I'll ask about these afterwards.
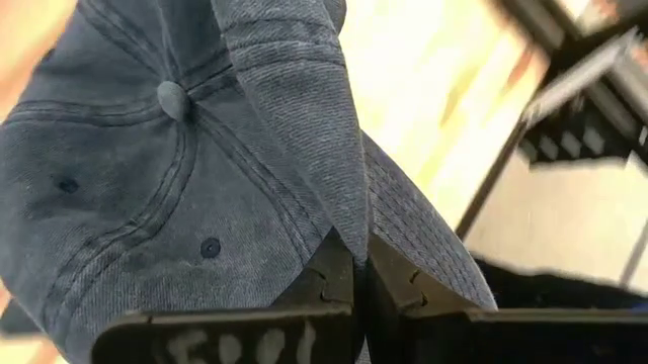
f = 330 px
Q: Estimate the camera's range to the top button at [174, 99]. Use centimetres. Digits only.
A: 13.9
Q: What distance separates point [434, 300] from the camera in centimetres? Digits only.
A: 6.1
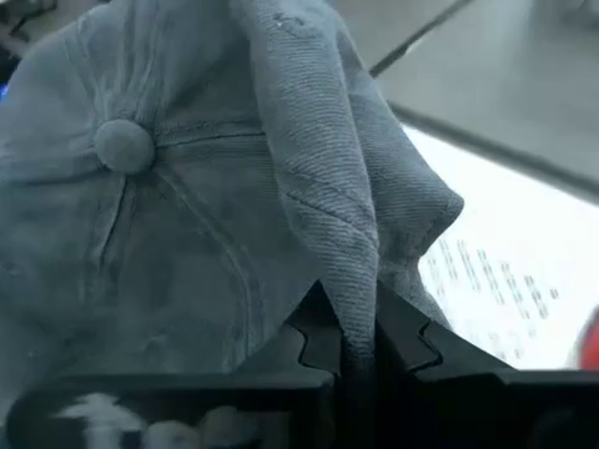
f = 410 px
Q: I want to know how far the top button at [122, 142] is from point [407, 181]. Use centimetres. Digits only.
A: 9.3
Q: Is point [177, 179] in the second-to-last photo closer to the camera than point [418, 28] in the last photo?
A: Yes
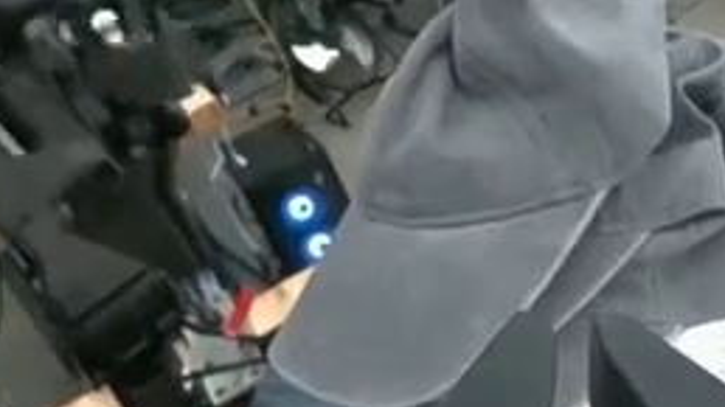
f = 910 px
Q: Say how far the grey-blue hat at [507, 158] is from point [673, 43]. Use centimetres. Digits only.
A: 10.2
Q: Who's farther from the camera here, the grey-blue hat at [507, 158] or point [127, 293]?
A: point [127, 293]
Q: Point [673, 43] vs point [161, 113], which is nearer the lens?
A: point [673, 43]
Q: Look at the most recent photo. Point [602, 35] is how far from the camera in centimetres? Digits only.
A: 33.8
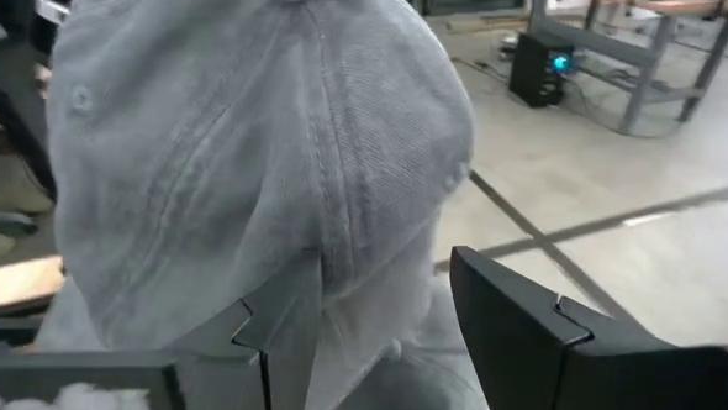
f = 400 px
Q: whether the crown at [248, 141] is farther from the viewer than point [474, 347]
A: Yes
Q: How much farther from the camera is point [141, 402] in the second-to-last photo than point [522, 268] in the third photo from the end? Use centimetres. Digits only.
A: 48.7
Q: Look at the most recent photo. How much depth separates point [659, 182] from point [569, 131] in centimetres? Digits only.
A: 52.7
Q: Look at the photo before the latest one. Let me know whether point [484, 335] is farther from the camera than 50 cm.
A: No
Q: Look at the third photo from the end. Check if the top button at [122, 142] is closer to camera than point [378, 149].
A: No
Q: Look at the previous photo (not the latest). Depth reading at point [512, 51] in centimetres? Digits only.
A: 34.3
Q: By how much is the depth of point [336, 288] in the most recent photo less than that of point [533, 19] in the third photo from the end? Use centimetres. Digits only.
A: 218.8
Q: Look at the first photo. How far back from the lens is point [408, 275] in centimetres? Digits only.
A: 7.2
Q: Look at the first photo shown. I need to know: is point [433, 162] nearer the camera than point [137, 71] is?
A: No
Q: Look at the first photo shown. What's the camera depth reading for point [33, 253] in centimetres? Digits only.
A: 11.8
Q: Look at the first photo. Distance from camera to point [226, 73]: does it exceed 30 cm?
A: No
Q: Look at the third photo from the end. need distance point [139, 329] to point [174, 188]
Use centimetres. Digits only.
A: 5.2
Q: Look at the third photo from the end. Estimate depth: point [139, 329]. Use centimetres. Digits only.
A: 14.7
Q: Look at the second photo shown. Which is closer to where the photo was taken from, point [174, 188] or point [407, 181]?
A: point [407, 181]
